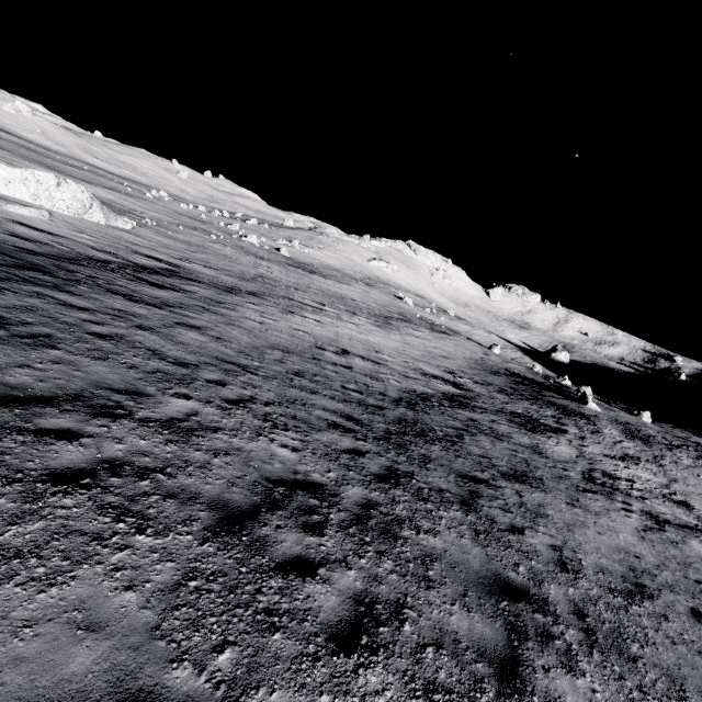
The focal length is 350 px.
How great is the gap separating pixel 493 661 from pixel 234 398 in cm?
708

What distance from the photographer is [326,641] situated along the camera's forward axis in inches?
155

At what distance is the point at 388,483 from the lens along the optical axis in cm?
802

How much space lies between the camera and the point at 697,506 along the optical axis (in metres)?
16.4

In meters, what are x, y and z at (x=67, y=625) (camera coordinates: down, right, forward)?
(2.45, -2.53, 3.13)

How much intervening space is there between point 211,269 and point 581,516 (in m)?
25.9

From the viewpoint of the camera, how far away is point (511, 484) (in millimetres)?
10805

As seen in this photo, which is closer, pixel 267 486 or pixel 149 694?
pixel 149 694

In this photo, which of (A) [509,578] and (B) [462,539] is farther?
(B) [462,539]

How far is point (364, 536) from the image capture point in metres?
5.94

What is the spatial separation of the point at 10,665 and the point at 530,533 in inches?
357

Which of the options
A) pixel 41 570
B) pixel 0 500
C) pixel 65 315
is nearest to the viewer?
pixel 41 570

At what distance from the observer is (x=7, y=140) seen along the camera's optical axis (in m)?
49.4

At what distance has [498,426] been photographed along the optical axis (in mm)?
16891

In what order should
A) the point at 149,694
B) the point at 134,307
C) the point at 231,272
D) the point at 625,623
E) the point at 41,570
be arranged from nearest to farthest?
the point at 149,694
the point at 41,570
the point at 625,623
the point at 134,307
the point at 231,272

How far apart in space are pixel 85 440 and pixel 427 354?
25077mm

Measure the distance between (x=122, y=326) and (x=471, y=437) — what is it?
1266 centimetres

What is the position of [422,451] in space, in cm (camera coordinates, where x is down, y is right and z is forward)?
(301, 216, 1054)

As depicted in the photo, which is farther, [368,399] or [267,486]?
[368,399]

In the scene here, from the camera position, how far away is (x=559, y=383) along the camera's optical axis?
41594 millimetres

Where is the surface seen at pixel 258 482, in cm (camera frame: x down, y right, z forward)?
(232, -164, 622)

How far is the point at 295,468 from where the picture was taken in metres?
7.10

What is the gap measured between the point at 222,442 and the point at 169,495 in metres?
1.86
